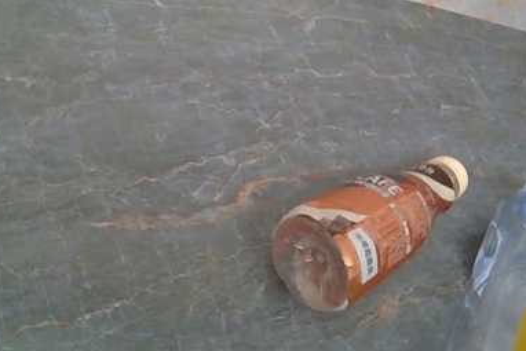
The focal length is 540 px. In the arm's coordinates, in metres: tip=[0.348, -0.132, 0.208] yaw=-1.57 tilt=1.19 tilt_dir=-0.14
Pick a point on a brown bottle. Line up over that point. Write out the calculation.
Brown bottle: at (342, 241)
Going straight down, the gripper lands: below the picture
Gap right in the picture ~ 0.093 m
Gap up in the picture ~ 0.102 m
Picture right, in the arm's axes = (cos(yaw), sin(yaw)) = (cos(-1.57), sin(-1.57)) = (0.001, -1.000)
Picture up, in the arm's axes = (-sin(yaw), cos(yaw)) = (1.000, 0.001)
Move = gap right * picture right + gap up * picture up = 0.093 * (0.001, -1.000) + 0.102 * (1.000, 0.001) = (0.102, -0.093) m
Goal = tip + move = (0.348, -0.132) + (0.102, -0.093) = (0.450, -0.225) m
Length of the move = sqrt(0.102**2 + (-0.093)**2) = 0.138 m
Already lined up (within 0.02 m)? 0.138 >= 0.02, so no
